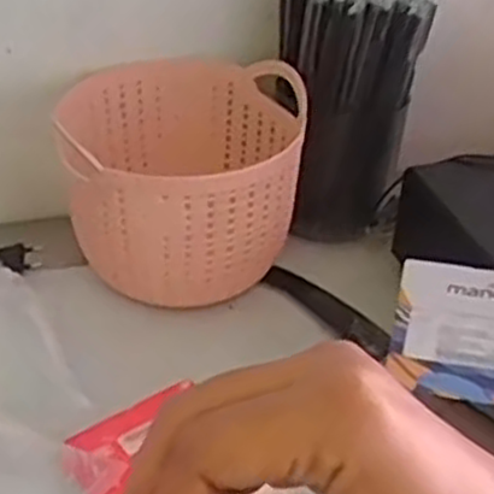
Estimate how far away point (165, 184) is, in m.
0.613
